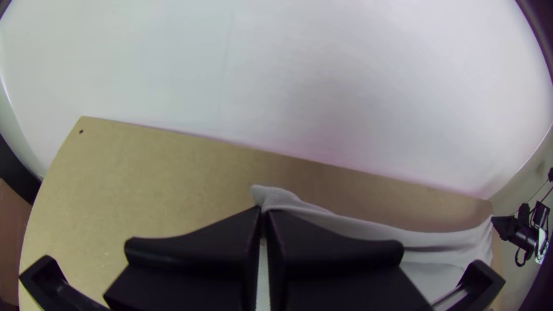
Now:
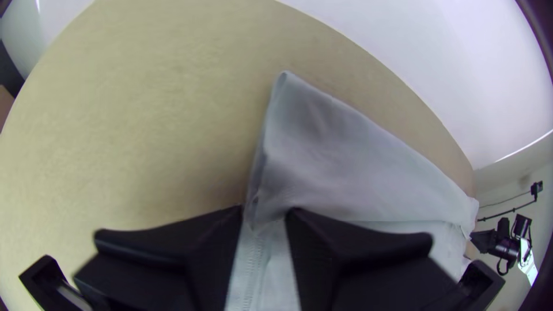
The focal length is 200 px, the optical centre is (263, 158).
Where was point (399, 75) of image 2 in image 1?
[408, 176]
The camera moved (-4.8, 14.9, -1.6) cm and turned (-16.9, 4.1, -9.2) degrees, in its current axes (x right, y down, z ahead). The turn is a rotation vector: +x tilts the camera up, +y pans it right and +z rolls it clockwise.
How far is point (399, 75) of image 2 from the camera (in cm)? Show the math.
Match in image 1: (408, 176)
Lens distortion: too large to triangulate
Estimated depth ≈ 30.0 cm
